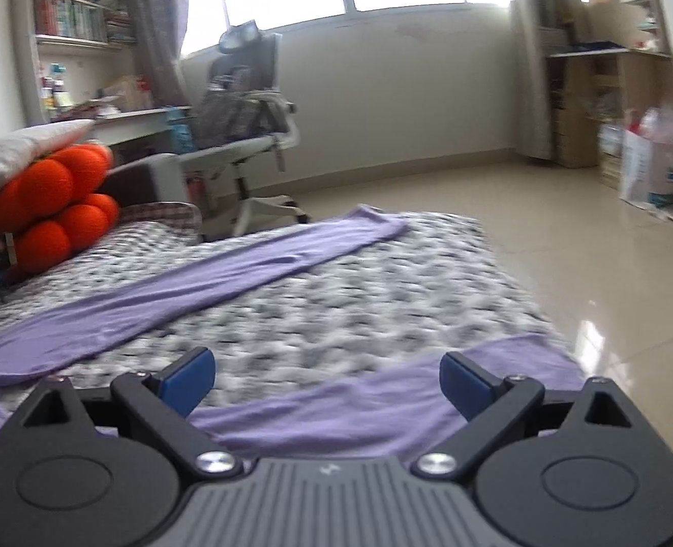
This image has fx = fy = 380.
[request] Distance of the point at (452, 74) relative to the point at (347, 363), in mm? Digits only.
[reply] 2336
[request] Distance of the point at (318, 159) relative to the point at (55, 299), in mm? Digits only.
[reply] 2047
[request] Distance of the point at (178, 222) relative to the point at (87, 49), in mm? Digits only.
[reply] 1531
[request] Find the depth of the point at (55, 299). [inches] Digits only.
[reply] 16.5
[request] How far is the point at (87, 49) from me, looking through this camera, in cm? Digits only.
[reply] 143.3
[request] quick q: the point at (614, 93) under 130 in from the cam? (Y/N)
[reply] Y
